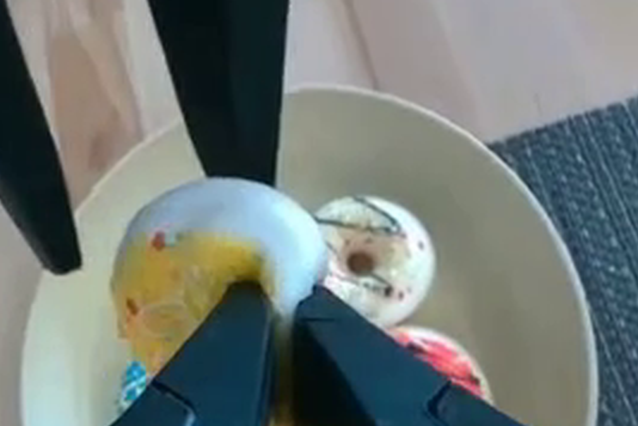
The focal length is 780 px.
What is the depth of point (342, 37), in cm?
32.3
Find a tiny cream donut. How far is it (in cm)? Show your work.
Position in the image: (218, 235)
Edge pixels: (114, 297), (318, 231)
Apparent span = √((318 − 114)² + (297 − 231)²) = 214 px
True span ≈ 3.2 cm
Distance = focal length × true span ÷ apparent span = 780 × 3.2 ÷ 214 = 11.7 cm
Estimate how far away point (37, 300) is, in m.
0.30
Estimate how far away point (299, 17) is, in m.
0.33
